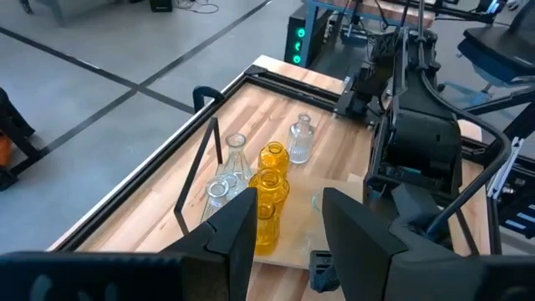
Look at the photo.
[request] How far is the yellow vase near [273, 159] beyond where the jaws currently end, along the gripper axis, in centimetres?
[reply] 38.0 cm
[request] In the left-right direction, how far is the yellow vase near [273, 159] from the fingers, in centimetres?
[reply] 0.3 cm to the left
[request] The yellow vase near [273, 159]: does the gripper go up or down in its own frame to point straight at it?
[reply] down
